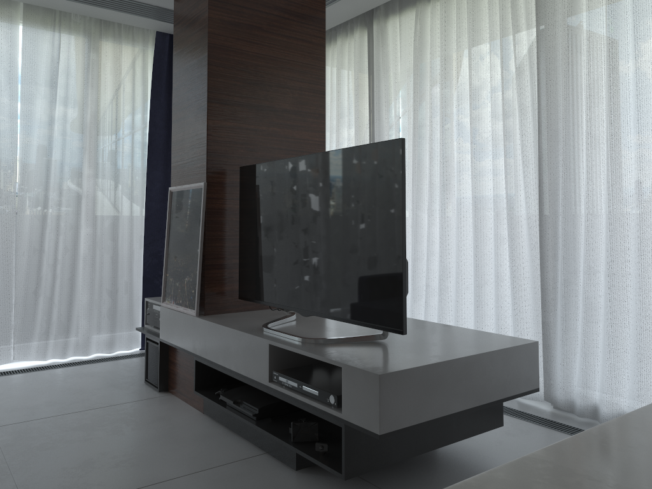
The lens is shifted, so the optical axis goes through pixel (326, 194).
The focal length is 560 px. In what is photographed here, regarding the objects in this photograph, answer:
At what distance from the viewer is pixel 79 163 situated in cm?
417

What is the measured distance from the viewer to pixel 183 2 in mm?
3337

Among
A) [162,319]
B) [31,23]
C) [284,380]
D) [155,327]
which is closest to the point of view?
[284,380]

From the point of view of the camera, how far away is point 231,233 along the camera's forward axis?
3.07 m

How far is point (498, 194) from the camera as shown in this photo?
10.8 ft

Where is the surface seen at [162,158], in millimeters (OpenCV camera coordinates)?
(-1332, -294, 4586)

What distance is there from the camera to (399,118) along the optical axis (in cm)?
398

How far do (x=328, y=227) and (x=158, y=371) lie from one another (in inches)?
65.0

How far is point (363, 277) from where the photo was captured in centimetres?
217

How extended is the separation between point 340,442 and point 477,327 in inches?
56.7

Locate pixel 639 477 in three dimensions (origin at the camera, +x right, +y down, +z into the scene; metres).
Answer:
(0.26, 0.24, 0.47)

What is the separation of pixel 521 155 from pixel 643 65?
78cm

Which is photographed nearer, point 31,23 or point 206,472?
point 206,472

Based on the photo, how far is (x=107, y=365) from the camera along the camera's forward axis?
13.0 ft

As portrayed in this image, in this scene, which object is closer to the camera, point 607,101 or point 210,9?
point 607,101

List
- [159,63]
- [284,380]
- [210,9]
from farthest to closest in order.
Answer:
[159,63] → [210,9] → [284,380]

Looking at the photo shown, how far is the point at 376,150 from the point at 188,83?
1549 mm

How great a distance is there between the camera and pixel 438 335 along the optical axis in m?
2.41

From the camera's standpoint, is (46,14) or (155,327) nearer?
(155,327)

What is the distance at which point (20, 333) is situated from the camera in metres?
3.93

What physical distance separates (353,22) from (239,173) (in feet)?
6.51

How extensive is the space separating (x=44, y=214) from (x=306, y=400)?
2783 mm

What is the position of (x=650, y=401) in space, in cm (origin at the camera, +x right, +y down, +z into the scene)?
(148, 95, 257)
